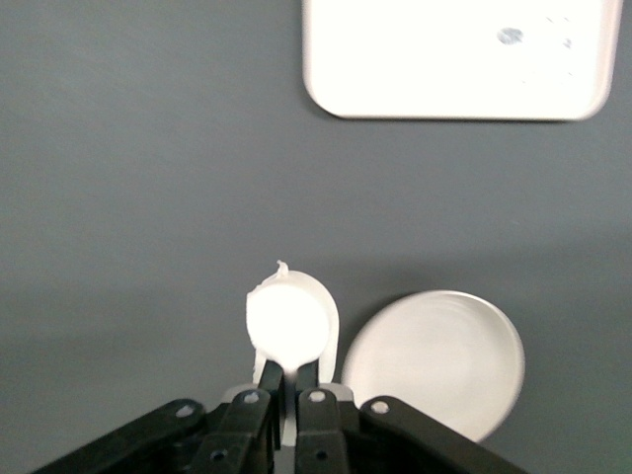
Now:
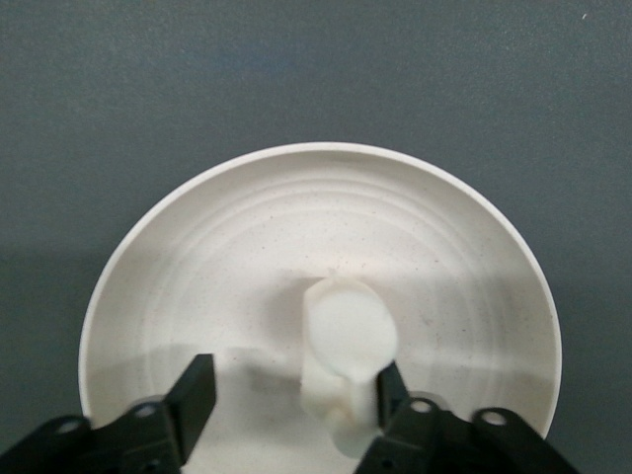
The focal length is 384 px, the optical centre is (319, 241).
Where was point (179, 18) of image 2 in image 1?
[361, 244]
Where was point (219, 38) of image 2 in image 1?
[376, 249]
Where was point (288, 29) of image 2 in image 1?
[402, 242]
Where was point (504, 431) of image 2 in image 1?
on the gripper
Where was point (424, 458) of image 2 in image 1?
on the gripper
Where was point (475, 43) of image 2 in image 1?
[471, 237]
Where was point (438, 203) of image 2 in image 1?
[465, 301]
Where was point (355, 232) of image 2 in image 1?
[432, 314]
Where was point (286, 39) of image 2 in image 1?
[401, 246]
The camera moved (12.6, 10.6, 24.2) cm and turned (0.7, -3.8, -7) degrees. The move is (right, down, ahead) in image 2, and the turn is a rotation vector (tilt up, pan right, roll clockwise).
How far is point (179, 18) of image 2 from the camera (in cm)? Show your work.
Match in image 1: (361, 244)
Lens distortion: small
Corrected for the turn = (361, 244) rotated by (-0.7, 3.8, 7) degrees = (386, 255)
Parallax in y = 255 - 18 = 237 px
Pixels from centre = 255 - 241 = 14 px
Depth = (focal length * move down - pixels from centre * move ahead) / parallax = (384 * 10.6 - 14 * 24.2) / 237 = (4070.4 - 338.8) / 237 = 3731.6 / 237 = 15.7 cm
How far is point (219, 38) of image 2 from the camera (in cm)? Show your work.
Match in image 1: (376, 249)
Lens distortion: small
Corrected for the turn = (376, 249) rotated by (-0.7, 3.8, 7) degrees = (401, 262)
Parallax in y = 262 - 38 = 224 px
Pixels from centre = 262 - 241 = 21 px
Depth = (focal length * move down - pixels from centre * move ahead) / parallax = (384 * 10.6 - 21 * 24.2) / 224 = (4070.4 - 508.2) / 224 = 3562.2 / 224 = 15.9 cm
